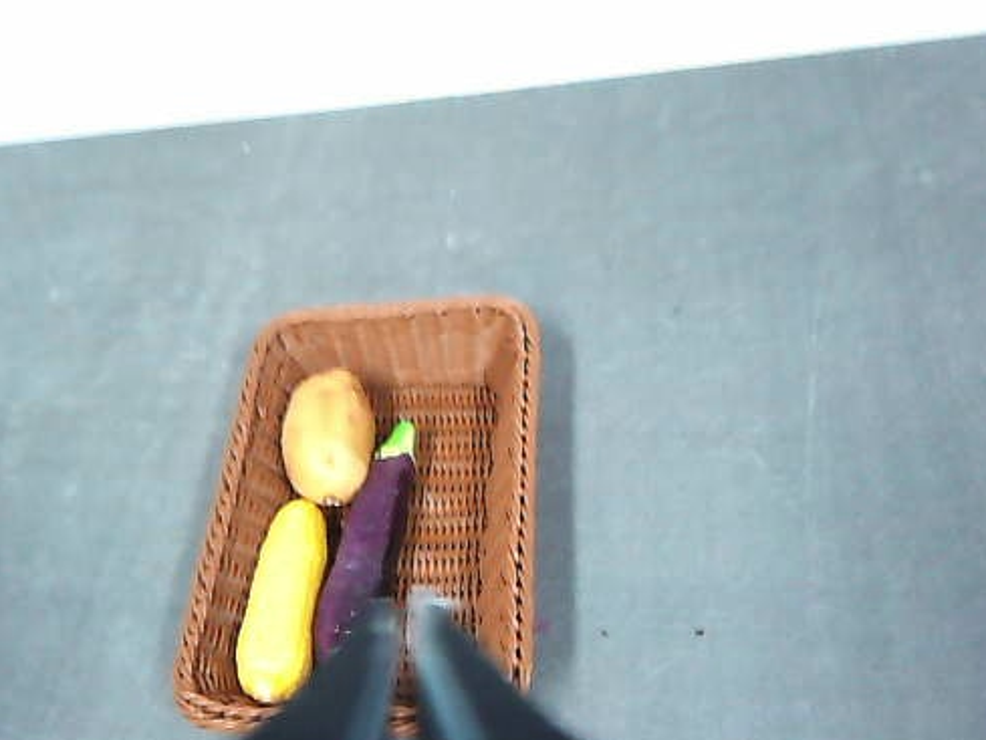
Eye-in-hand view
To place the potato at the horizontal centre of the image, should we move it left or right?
right

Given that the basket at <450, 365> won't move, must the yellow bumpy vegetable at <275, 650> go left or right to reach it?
right

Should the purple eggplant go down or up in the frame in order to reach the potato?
up

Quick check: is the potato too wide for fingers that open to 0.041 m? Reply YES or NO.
YES

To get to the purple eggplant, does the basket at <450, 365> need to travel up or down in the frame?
down

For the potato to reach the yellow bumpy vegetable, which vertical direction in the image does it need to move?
down

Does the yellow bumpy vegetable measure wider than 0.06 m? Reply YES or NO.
NO

